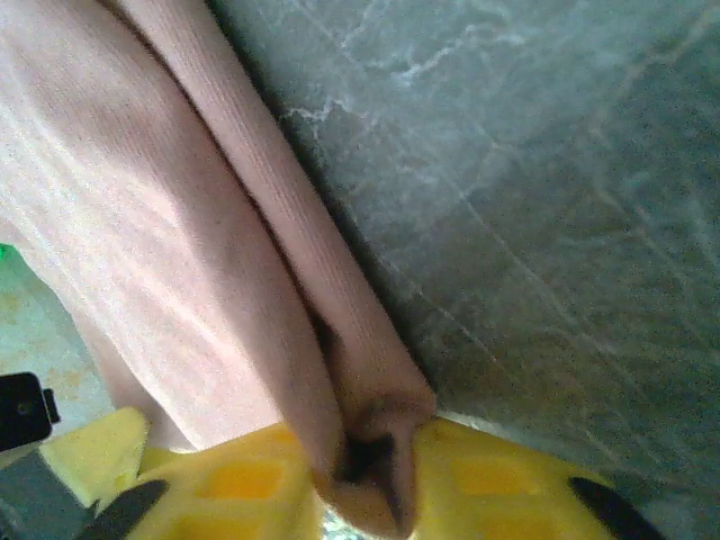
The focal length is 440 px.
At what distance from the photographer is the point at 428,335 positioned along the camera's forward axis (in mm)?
76

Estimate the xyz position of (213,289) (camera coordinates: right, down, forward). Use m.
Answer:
(-0.026, 0.004, 0.076)

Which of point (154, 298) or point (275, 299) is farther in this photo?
point (154, 298)

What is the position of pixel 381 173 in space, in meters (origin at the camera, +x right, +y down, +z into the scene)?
(0.002, -0.013, 0.062)

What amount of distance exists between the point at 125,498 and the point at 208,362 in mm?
70

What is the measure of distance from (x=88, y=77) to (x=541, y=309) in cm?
9.0

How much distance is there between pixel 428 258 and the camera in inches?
2.57

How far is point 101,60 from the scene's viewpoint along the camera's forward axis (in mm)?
78

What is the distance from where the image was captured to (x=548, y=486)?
62 mm

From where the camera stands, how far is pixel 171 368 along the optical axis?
0.487 feet

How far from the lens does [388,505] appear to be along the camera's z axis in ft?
0.245

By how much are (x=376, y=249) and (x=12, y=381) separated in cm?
26.8

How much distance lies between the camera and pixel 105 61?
3.04 inches

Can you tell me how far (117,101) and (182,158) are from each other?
0.019 meters

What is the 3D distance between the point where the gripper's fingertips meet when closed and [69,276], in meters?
0.151

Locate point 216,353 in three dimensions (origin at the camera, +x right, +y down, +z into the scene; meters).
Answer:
(-0.041, 0.025, 0.123)

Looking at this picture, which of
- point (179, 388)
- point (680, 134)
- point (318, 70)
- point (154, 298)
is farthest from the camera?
point (179, 388)

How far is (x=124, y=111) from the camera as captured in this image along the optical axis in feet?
0.257

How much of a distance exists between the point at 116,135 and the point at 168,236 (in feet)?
0.088

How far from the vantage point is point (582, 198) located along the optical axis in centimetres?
4.6

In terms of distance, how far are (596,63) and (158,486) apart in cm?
7.5

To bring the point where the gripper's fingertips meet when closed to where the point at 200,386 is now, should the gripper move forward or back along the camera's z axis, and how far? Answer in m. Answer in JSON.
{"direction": "forward", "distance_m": 0.048}

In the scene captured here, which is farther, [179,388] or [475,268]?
[179,388]

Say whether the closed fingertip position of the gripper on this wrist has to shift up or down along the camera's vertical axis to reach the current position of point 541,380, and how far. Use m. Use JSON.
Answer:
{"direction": "up", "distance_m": 0.018}

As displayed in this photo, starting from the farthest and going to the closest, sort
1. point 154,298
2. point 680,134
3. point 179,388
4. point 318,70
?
point 179,388
point 154,298
point 318,70
point 680,134

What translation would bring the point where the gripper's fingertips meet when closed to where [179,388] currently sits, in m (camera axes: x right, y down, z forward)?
(-0.065, 0.007, 0.058)

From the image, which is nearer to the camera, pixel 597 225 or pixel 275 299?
pixel 597 225
